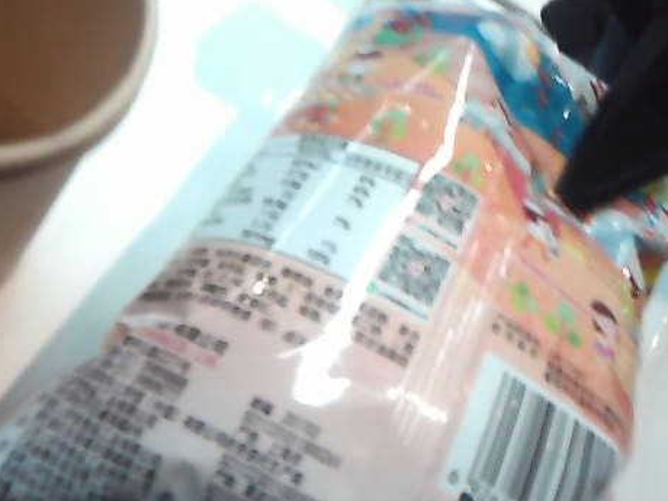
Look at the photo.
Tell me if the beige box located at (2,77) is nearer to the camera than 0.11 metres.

nope

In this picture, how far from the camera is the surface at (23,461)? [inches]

The depth is 3.9 inches.

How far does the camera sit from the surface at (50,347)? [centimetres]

Roughly 18.7 centimetres from the viewpoint.

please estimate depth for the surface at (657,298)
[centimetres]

Depth: 34.4 centimetres.

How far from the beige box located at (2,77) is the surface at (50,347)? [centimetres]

About 7.2 centimetres.

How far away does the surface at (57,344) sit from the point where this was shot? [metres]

Depth: 0.188 metres.

